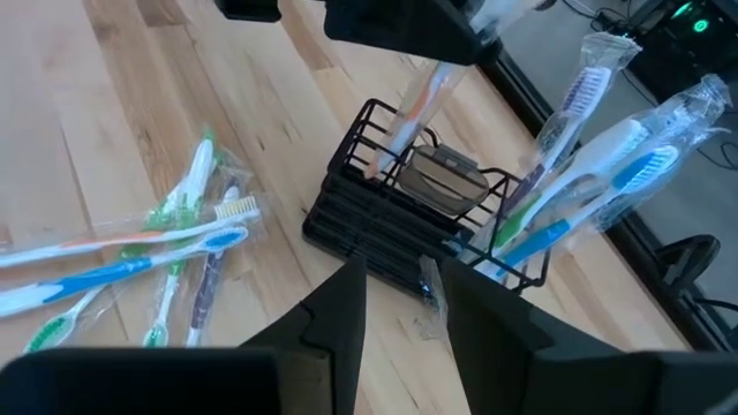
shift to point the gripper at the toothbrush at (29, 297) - left 22 cm, then down 7 cm
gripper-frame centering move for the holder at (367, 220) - left 1 cm, then down 4 cm
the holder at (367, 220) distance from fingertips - 15 cm
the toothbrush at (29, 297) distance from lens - 23 cm
